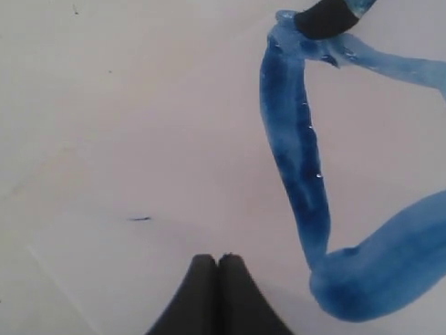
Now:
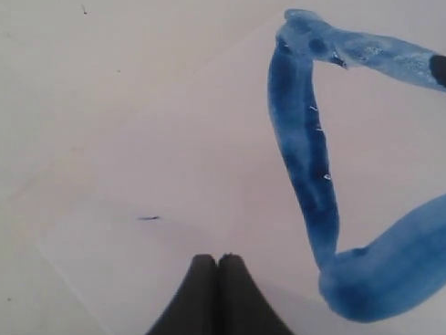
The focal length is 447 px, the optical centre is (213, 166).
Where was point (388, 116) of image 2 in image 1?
[378, 115]
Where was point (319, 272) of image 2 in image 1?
[310, 272]
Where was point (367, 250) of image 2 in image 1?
[357, 250]
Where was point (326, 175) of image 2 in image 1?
[318, 174]
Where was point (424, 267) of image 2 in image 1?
[414, 266]
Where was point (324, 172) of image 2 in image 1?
[315, 171]
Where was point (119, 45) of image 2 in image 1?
[111, 45]
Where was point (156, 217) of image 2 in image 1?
[147, 218]
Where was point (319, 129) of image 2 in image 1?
[310, 128]
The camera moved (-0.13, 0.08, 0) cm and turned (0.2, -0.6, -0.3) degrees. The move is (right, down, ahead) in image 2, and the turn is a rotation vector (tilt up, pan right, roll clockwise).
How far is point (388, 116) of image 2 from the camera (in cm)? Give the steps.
In image 1: (378, 115)
Lens distortion: small
With the camera's turn undone = (378, 115) rotated by (-0.2, 0.6, 0.3) degrees = (384, 117)
Disparity in x = 384 - 388 = -4 px, too small to triangulate
Estimated depth: about 17.6 cm
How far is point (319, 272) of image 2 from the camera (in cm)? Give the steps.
In image 1: (310, 272)
Lens distortion: small
With the camera's turn undone = (310, 272) rotated by (-0.2, 0.6, 0.3) degrees = (314, 274)
Disparity in x = 314 - 319 = -5 px, too small to triangulate
Estimated depth: about 14.4 cm
